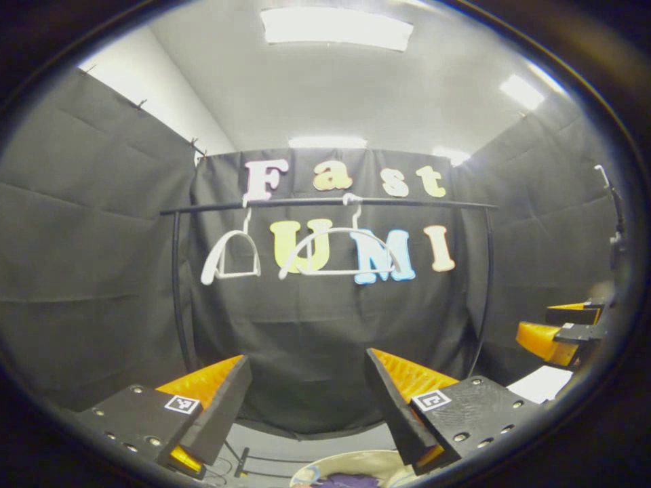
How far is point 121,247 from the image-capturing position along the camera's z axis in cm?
67.4

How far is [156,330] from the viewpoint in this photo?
0.809 meters

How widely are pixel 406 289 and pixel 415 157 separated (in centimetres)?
104.8

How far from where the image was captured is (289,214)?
4.138 ft

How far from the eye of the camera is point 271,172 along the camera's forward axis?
1.332 metres

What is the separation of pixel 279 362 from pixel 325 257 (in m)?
0.711

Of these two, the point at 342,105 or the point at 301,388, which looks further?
the point at 342,105

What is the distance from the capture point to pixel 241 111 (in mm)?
2120

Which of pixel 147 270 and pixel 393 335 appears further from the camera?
pixel 393 335

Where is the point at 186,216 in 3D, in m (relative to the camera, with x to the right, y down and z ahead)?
(-0.884, -0.207, 1.173)

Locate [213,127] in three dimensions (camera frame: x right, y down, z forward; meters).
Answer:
(-1.317, -1.656, 2.057)

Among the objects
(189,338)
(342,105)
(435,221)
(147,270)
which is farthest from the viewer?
(342,105)

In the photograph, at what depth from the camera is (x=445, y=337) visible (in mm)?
1101

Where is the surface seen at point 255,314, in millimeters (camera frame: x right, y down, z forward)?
(-366, 427, 1056)

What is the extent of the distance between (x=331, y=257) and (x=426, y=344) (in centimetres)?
84.6

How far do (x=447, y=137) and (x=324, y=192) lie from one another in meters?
2.297

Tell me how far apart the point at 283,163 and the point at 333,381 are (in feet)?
5.083

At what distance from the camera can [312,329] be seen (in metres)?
1.037

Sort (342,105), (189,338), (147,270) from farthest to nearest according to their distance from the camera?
(342,105) → (189,338) → (147,270)

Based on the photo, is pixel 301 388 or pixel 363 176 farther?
pixel 363 176

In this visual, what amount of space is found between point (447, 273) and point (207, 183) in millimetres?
1699

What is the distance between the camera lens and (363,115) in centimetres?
223.6

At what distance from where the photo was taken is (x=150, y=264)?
86.3 centimetres
